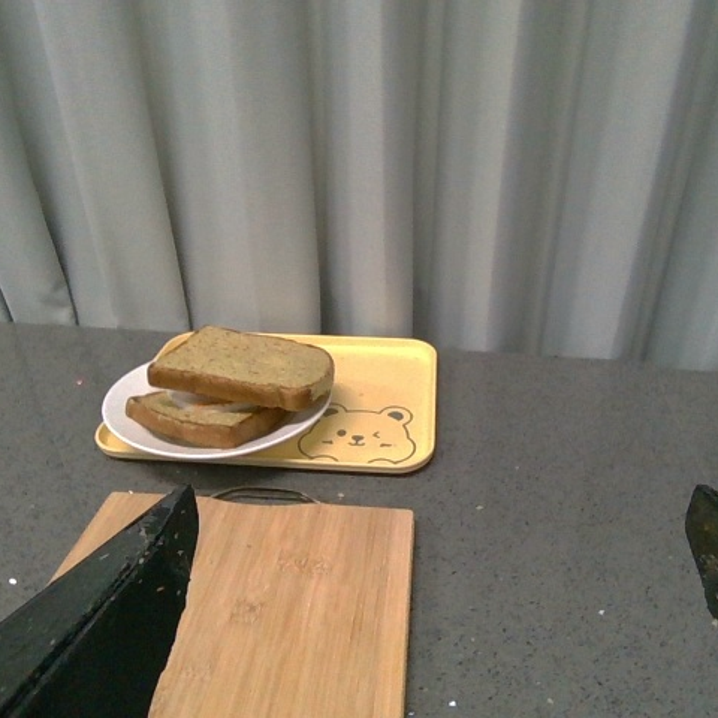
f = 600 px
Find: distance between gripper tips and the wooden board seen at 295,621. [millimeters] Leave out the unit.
308
